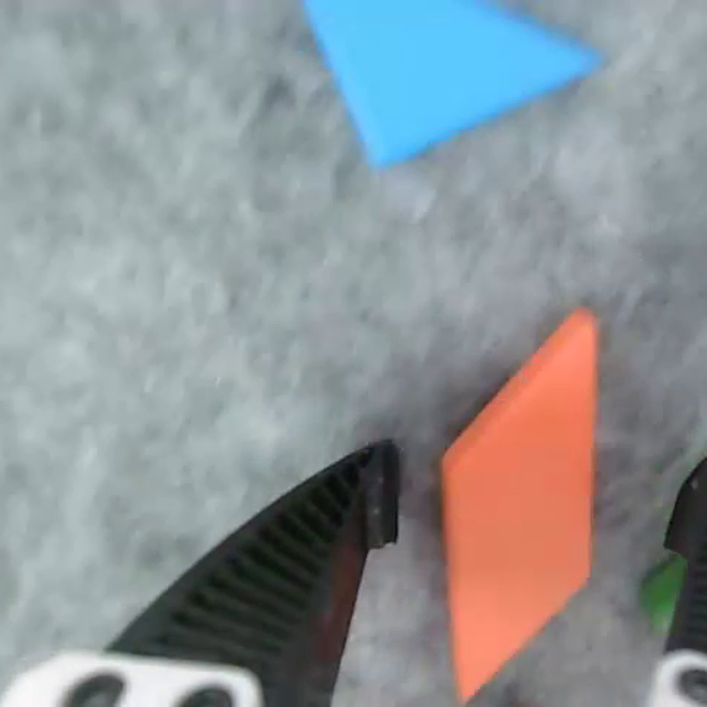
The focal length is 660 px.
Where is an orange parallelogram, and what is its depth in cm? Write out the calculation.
Location: (520, 467)
Edges: (444, 502), (591, 507)
Size in pixels = sqrt((591 - 444)**2 + (507 - 502)**2) = 147 px
Actual size ~ 2.7 cm
Depth = focal length * actual size / size in pixels = 660 * 2.7 / 147 = 12.1 cm
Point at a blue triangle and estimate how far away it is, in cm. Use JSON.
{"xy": [424, 69], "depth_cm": 9.2}
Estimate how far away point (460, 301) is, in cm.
11.3
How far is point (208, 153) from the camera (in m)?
0.101
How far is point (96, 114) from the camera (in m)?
0.097
